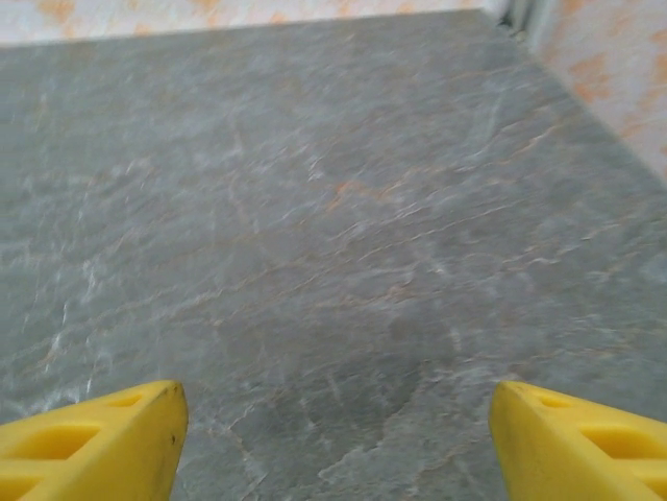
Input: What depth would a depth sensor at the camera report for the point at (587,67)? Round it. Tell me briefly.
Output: About 16 inches from the camera.
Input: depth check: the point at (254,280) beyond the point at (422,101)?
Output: No
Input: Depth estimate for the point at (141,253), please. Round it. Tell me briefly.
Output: Approximately 9 inches.
